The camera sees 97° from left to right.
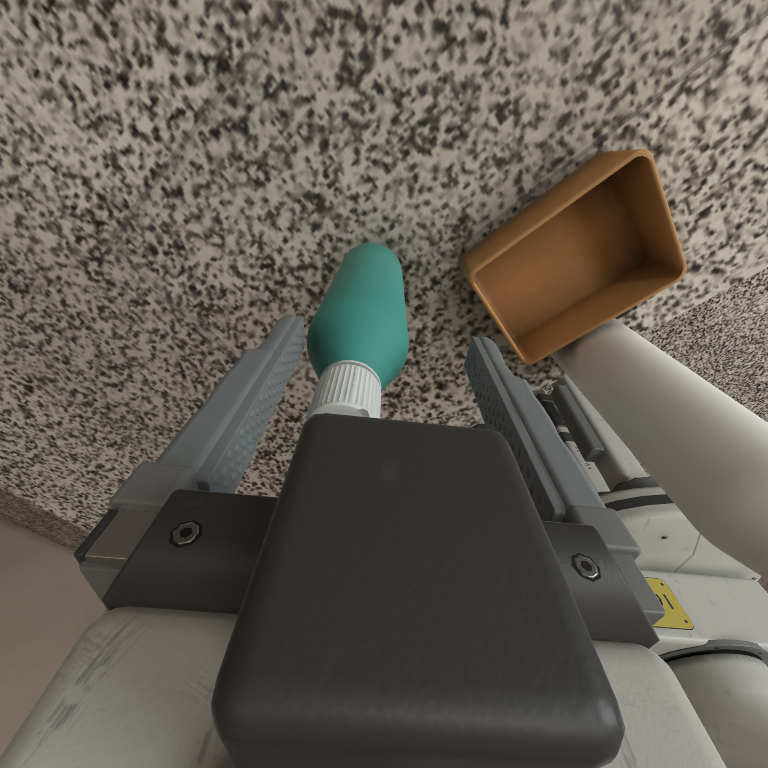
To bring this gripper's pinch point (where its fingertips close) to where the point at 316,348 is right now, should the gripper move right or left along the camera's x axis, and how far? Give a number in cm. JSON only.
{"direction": "left", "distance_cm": 3.4}

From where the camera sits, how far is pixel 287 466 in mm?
470

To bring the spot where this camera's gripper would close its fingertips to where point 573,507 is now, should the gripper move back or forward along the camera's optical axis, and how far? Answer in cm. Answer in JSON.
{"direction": "back", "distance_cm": 8.7}

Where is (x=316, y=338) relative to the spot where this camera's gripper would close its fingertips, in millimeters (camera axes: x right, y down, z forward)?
(-34, -1, -2)

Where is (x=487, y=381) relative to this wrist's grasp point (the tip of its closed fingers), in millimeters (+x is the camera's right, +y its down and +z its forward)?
(40, 20, -31)

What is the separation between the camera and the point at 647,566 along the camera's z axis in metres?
0.435

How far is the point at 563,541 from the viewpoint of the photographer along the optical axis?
0.203ft

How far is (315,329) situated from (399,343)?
4.3 cm

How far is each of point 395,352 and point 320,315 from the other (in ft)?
0.139

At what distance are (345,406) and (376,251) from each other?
0.604 feet

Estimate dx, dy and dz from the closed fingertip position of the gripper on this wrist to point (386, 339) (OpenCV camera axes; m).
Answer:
(0.000, -0.001, -0.005)

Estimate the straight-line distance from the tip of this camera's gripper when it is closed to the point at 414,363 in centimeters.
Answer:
21.3

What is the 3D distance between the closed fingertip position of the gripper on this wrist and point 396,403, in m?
0.245

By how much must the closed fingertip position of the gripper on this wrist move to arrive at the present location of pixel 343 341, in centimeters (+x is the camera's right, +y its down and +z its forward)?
(-2.0, 0.2, -1.4)

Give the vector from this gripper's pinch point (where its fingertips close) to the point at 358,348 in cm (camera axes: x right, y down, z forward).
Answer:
(-1.3, 0.5, -1.7)

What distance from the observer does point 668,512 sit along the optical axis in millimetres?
413

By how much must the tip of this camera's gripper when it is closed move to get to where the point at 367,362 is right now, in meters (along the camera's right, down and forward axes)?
(-0.009, 0.011, -0.019)

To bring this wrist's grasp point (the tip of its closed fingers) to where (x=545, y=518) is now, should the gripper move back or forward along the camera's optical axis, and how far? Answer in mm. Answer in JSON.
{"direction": "back", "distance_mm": 83}

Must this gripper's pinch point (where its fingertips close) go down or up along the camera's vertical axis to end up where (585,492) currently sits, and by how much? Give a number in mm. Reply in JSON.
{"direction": "down", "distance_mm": 48}

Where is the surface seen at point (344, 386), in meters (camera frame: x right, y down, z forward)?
(-0.015, 0.001, 0.128)
